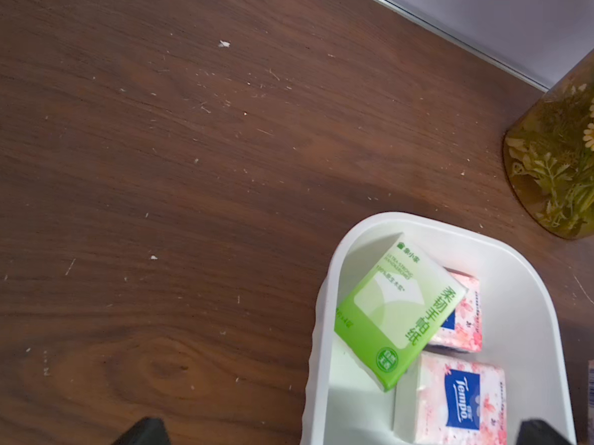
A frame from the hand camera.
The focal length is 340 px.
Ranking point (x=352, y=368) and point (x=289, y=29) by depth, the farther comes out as point (x=289, y=29).
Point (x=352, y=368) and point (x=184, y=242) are 0.137 meters apart.
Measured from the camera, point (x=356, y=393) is 0.220 meters away.
